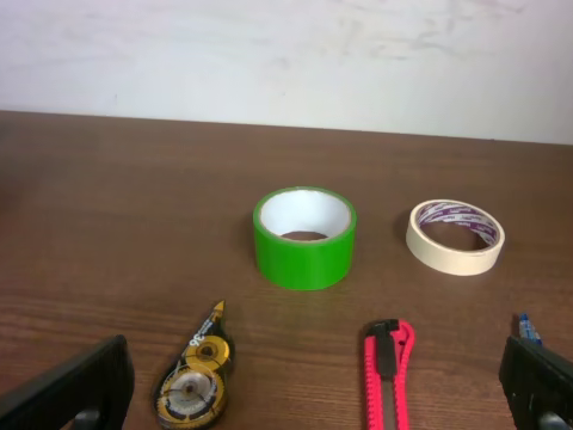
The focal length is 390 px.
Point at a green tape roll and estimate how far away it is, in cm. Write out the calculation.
Position in the image: (303, 264)
Edges: (256, 238), (353, 238)
Span in pixels = 353 - 256 = 97 px
Real span ~ 8.1 cm
Depth = focal length * real span / span in pixels = 390 * 8.1 / 97 = 32.6 cm
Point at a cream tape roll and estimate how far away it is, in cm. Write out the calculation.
Position in the image: (457, 262)
Edges: (409, 226), (500, 249)
Span in pixels = sqrt((500 - 409)**2 + (249 - 226)**2) = 94 px
Real span ~ 8.4 cm
Depth = focal length * real span / span in pixels = 390 * 8.4 / 94 = 34.9 cm
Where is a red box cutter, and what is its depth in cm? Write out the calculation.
Position in the image: (388, 342)
Edges: (365, 374), (406, 374)
Span in pixels = 406 - 365 = 41 px
Real span ~ 2.8 cm
Depth = focal length * real span / span in pixels = 390 * 2.8 / 41 = 26.6 cm
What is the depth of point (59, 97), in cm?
60.6
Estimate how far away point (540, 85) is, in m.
0.564
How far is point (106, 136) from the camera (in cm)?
56.1
